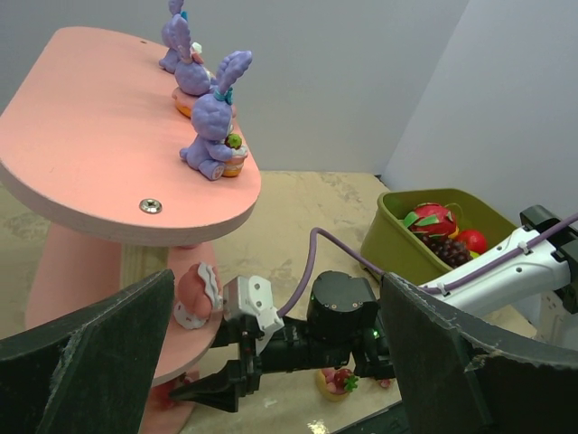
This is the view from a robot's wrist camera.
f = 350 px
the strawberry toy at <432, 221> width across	8.5 centimeters
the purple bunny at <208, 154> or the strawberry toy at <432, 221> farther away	the strawberry toy
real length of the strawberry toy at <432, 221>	12.1 centimeters
